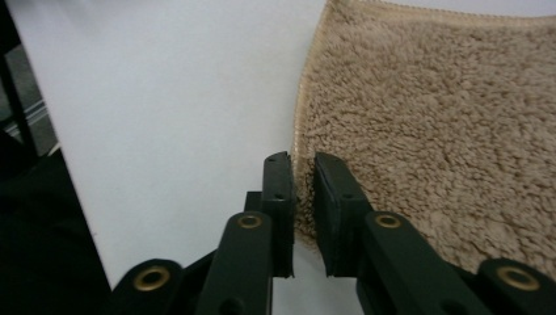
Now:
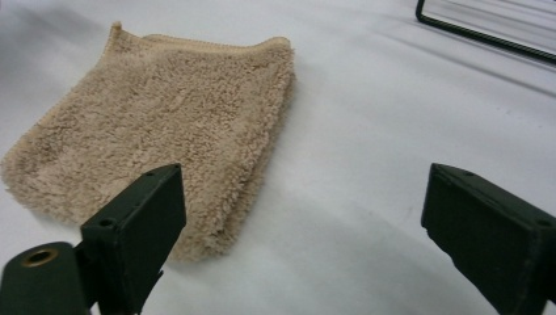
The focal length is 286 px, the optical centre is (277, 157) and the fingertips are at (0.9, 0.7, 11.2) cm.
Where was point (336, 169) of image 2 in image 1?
out of view
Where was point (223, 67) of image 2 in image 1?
[518, 48]
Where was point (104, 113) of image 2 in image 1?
[371, 116]
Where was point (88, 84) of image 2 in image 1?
[329, 70]
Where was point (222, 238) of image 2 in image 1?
out of view
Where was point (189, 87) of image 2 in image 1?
[475, 77]
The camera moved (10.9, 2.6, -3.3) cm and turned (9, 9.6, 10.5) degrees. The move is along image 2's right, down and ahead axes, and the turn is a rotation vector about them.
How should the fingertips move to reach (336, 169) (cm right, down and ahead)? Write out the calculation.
Same point in image 1: out of view, so can't triangulate
Depth by eye ≈ 14.3 cm
Right of the camera = (x − centre x) × depth ÷ focal length = (336 − 277) × 14.3 ÷ 286 = 3.0 cm
Down from the camera = (y − centre y) × depth ÷ focal length = (169 − 157) × 14.3 ÷ 286 = 0.6 cm
From the fingertips = (right, down, depth) − fingertips = (3.0, 0.6, 14.3) − (0.9, 0.7, 11.2) = (2.1, -0.1, 3.1) cm
Between the fingers? no
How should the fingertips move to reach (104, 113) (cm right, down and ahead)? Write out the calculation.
Same point in image 1: (371, 116)
Lens distortion: small
Without the rotation = (371, 116) rotated by (-9, -9.6, -10.5) degrees = (315, 150)
Shift in x = 315 − 104 = 211 px
Pixels from centre = 315 − 277 = 38 px
Depth = (focal length × move right − pixels from centre × move ahead) ÷ shift = (286 × 10.9 − 38 × (-3.3)) ÷ 211 = (3117.4 − (-125.4)) ÷ 211 = 3242.8 ÷ 211 = 15.4 cm
Right of the camera = (x − centre x) × depth ÷ focal length = (104 − 277) × 15.4 ÷ 286 = -9.3 cm
Down from the camera = (y − centre y) × depth ÷ focal length = (113 − 157) × 15.4 ÷ 286 = -2.4 cm
From the fingertips = (right, down, depth) − fingertips = (-9.3, -2.4, 15.4) − (0.9, 0.7, 11.2) = (-10.2, -3.1, 4.2) cm
Between the fingers? no
